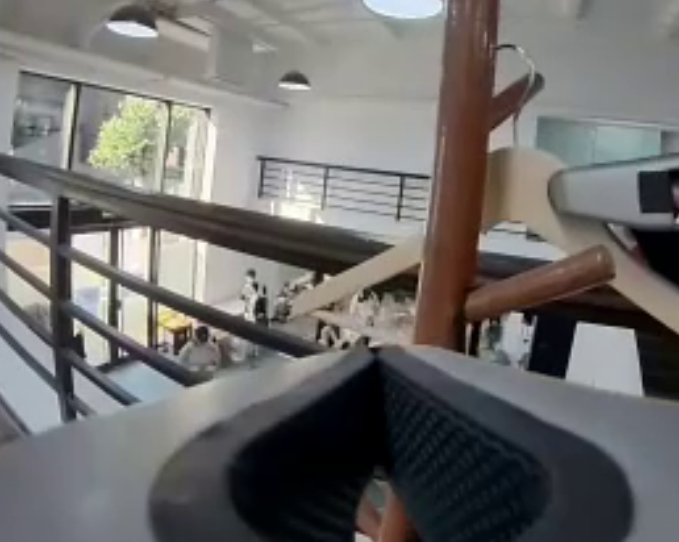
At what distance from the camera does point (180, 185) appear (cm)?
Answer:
626.4
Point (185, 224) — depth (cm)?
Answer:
86.9
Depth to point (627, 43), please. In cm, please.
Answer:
425.5
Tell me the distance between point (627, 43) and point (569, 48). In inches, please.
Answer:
35.3
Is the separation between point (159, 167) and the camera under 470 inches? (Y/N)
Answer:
Y
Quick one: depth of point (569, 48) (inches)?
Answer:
181.3
